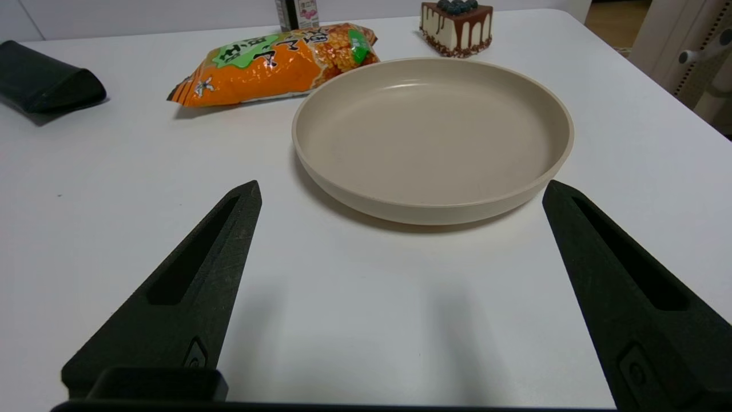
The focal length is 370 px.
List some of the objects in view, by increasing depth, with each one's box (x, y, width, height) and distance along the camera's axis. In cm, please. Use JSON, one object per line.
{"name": "beige round plate", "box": [292, 58, 282, 167], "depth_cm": 30.9}
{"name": "orange snack bag", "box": [168, 23, 211, 83], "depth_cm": 36.1}
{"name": "black pouch", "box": [0, 41, 106, 72], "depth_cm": 38.2}
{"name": "chocolate cake slice", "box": [420, 0, 73, 58], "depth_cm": 41.8}

